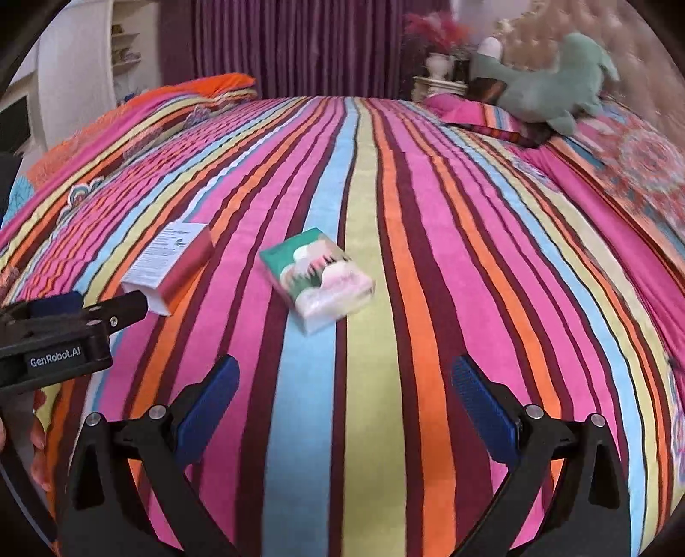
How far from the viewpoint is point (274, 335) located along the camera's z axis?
0.156 meters

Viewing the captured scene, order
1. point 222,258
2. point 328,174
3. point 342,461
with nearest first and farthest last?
point 342,461, point 222,258, point 328,174

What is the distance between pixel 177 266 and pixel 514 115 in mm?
906

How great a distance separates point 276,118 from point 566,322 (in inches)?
30.86

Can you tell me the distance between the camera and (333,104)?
816 mm

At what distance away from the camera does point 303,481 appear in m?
0.098

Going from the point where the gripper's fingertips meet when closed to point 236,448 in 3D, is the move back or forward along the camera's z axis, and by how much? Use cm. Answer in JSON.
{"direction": "back", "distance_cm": 2.3}

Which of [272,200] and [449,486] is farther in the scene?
[272,200]

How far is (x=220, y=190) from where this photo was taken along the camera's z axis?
11.40 inches

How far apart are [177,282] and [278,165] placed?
0.814 feet

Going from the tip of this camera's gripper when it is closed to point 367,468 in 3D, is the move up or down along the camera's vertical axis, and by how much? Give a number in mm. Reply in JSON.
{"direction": "down", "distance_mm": 54}

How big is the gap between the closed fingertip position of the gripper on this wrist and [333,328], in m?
0.034

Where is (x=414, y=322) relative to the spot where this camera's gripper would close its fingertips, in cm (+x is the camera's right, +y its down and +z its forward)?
(4.3, -1.0, 3.7)

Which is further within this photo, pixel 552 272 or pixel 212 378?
pixel 552 272

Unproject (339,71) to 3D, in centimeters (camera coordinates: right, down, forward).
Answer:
(-6.9, -196.1, 187.3)

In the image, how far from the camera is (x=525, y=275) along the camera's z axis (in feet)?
0.660

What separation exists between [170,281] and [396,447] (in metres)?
0.176

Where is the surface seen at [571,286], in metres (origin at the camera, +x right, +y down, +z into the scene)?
(0.225, 0.005, 0.191)

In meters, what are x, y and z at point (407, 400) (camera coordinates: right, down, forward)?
(0.033, 0.064, 0.130)

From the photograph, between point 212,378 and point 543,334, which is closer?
point 212,378

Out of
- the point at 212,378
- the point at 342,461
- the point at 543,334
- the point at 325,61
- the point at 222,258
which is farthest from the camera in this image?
the point at 325,61

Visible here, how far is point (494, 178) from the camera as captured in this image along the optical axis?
0.356 m

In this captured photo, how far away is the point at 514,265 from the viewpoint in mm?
210

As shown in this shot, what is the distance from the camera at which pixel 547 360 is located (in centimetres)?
14.0

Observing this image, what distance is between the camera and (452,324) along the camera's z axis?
0.165 metres

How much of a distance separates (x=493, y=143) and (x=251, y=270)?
0.687 metres

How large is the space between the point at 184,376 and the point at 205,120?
1.007 meters
